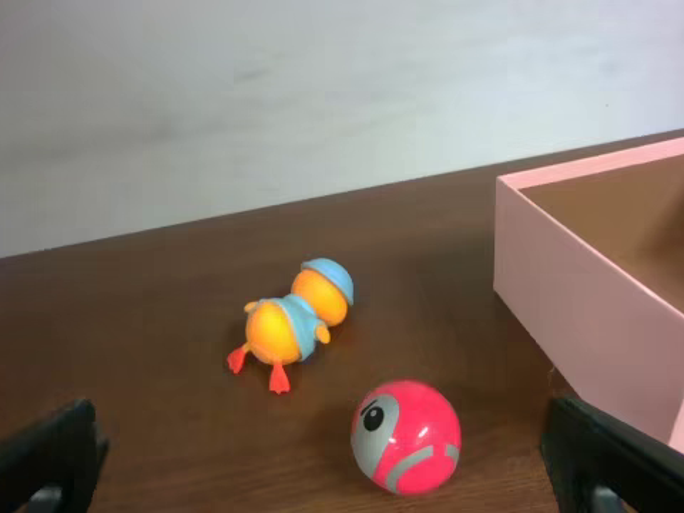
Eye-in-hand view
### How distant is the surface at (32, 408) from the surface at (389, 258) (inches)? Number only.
13.3

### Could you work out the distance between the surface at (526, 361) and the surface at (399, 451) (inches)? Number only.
5.6

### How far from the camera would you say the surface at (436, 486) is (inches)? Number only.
9.3

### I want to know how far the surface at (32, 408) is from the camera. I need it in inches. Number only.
14.1

